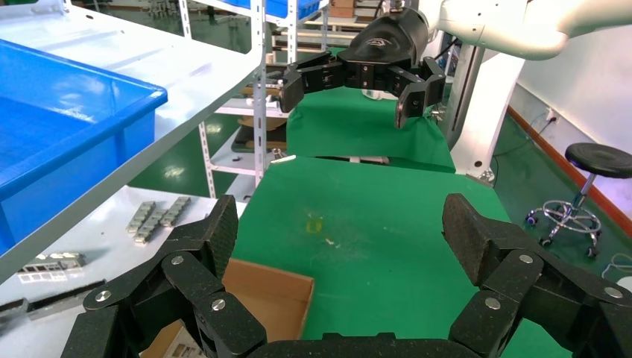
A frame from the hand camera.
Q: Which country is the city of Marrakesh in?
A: Morocco
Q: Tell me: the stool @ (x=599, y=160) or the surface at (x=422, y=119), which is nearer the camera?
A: the surface at (x=422, y=119)
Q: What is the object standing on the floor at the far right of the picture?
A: It is a round stool with a black seat and a metal base on casters.
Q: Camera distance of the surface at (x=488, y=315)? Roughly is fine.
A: around 0.08 m
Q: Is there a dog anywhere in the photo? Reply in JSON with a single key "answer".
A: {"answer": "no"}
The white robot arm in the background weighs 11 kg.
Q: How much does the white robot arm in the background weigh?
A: The white robot arm weighs 11 kg.
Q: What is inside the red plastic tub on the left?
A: The plastic tub on the left is blue, not red, and no contents can be seen in it.
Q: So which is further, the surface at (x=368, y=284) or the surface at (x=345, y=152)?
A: the surface at (x=345, y=152)
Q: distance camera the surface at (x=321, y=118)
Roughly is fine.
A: around 1.40 m
